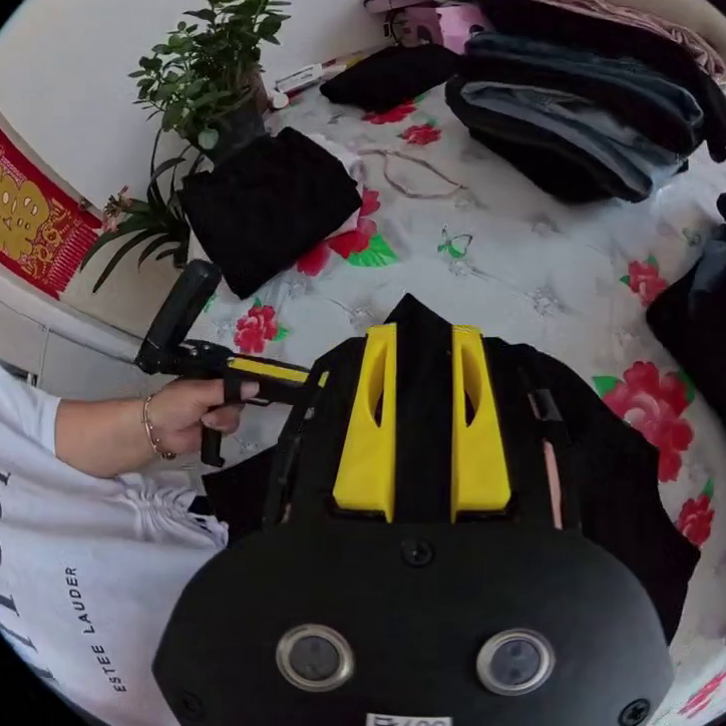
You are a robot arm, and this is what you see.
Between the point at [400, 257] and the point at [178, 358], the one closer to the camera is the point at [178, 358].
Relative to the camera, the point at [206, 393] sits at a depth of 23.1cm.
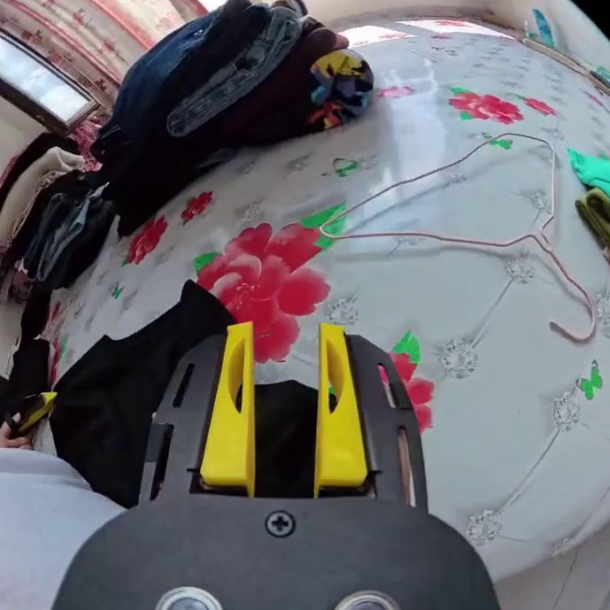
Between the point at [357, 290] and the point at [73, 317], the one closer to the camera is the point at [357, 290].
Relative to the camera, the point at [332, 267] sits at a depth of 27.5cm.
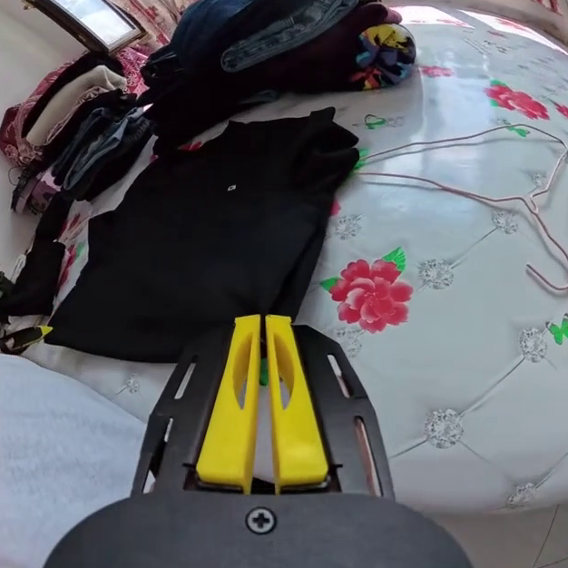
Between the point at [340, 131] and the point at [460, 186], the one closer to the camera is the point at [460, 186].
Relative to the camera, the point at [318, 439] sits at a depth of 6.2cm.
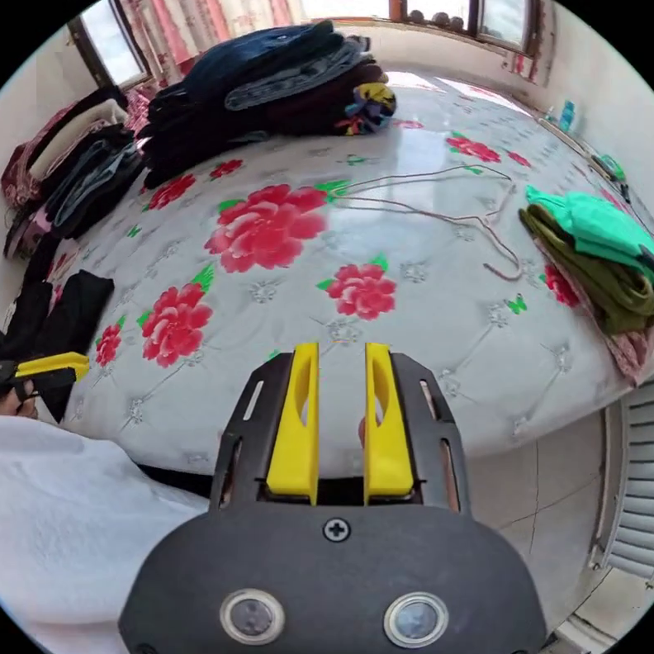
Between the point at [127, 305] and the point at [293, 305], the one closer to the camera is the point at [293, 305].
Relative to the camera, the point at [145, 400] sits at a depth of 25.9cm.
